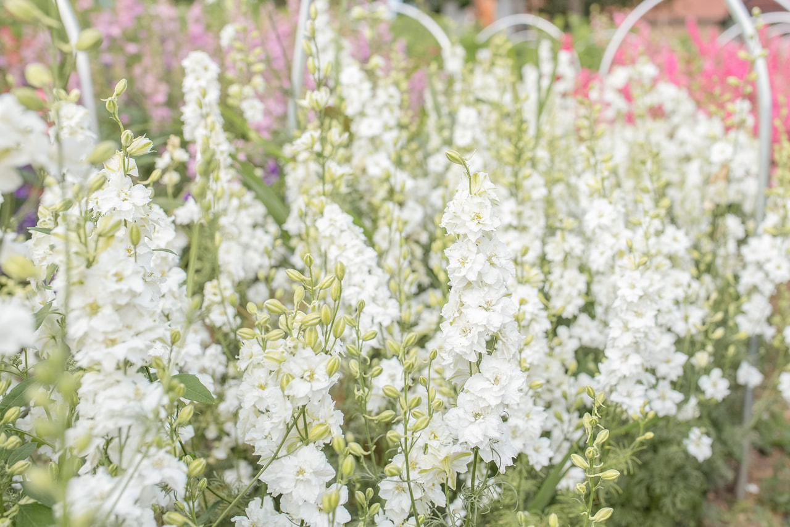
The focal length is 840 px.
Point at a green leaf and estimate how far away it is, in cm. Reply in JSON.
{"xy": [264, 193], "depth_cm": 91.4}
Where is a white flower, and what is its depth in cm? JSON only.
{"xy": [299, 474], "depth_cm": 51.2}
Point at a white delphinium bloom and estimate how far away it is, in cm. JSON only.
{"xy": [480, 324], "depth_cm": 51.9}
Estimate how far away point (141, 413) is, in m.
0.43
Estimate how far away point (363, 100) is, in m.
0.99
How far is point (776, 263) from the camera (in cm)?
89.8
